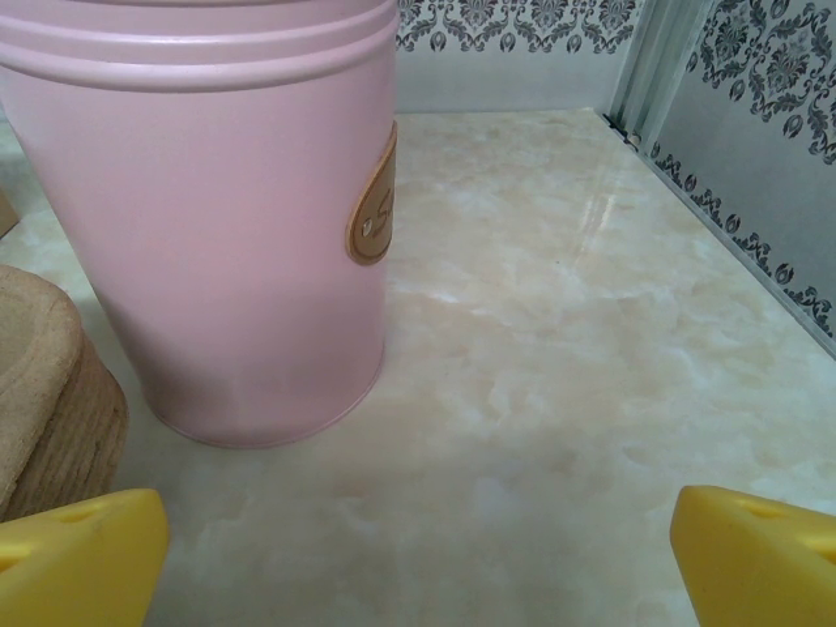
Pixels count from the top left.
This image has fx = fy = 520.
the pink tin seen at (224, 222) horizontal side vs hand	left
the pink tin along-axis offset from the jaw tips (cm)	5.5
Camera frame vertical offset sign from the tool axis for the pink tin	up
